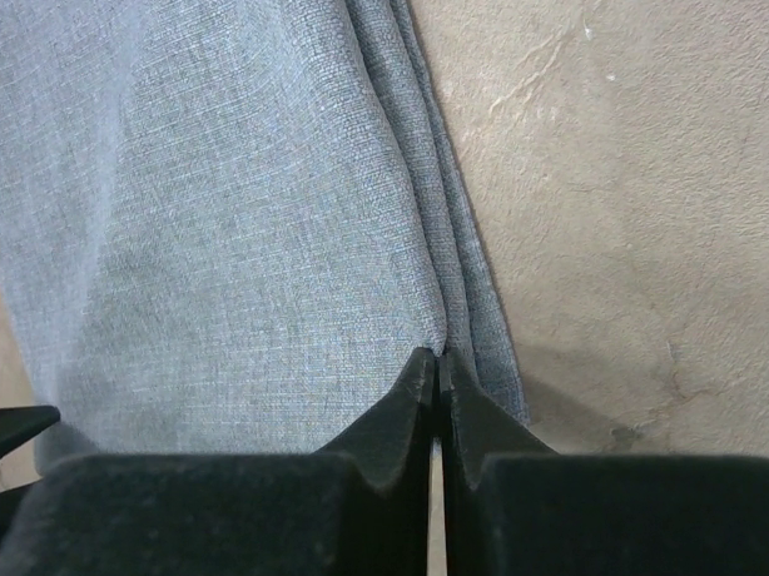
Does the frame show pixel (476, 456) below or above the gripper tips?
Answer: below
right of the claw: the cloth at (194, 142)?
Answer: no
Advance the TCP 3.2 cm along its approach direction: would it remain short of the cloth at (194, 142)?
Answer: yes
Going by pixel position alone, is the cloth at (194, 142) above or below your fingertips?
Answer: above
